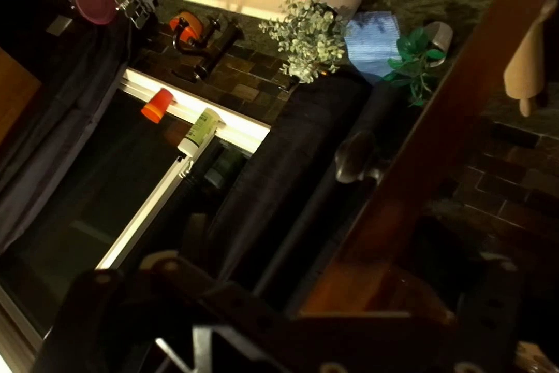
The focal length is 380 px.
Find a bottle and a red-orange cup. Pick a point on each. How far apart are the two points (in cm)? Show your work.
Bottle: at (200, 132), depth ≈ 131.4 cm
Red-orange cup: at (157, 104), depth ≈ 143.3 cm
Difference in the image plane ≈ 21.2 cm
Depth difference = 143.3 − 131.4 = 11.9 cm
Straight-line distance = √(difference in the image plane² + depth difference²) = √(21.2² + 11.9²) = 24.3 cm
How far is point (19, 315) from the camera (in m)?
1.32
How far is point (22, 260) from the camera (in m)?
1.51
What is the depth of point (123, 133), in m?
1.65
